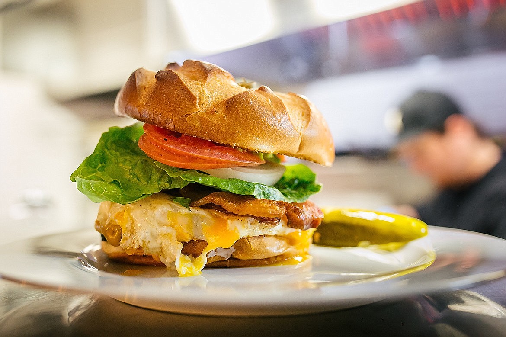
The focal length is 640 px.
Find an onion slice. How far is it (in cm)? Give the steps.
Position in the image: (250, 172)
Edges: (200, 170), (283, 172)
Span in pixels = sqrt((283 - 200)^2 + (172 - 170)^2) = 83 px
Actual span ≈ 4.5 cm
Depth = focal length * actual span / span in pixels = 640 * 4.5 / 83 = 34.7 cm
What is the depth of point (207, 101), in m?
0.325
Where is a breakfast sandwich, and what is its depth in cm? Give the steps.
Position in the image: (206, 171)
Edges: (70, 178), (331, 163)
Span in pixels = sqrt((331 - 70)^2 + (178 - 163)^2) = 261 px
Actual span ≈ 13.7 cm
Depth = focal length * actual span / span in pixels = 640 * 13.7 / 261 = 33.6 cm
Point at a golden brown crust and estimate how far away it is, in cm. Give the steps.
Position in the image: (226, 111)
Edges: (125, 85), (331, 139)
Span in pixels = sqrt((331 - 125)^2 + (139 - 85)^2) = 213 px
Actual span ≈ 11.0 cm
Depth = focal length * actual span / span in pixels = 640 * 11.0 / 213 = 33.1 cm
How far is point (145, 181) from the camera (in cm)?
33.5
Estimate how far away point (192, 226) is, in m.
0.326
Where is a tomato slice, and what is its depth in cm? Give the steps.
Position in the image: (192, 151)
Edges: (139, 140), (262, 163)
Span in pixels = sqrt((262 - 139)^2 + (163 - 140)^2) = 125 px
Actual span ≈ 6.4 cm
Depth = focal length * actual span / span in pixels = 640 * 6.4 / 125 = 32.8 cm
